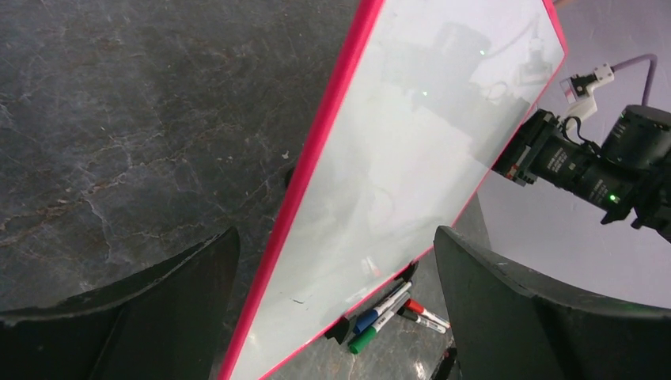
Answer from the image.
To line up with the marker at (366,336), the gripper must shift right.
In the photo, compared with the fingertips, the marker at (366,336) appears lower.
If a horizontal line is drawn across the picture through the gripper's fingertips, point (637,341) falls below it.
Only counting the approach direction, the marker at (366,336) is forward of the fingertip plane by 3.3 cm.
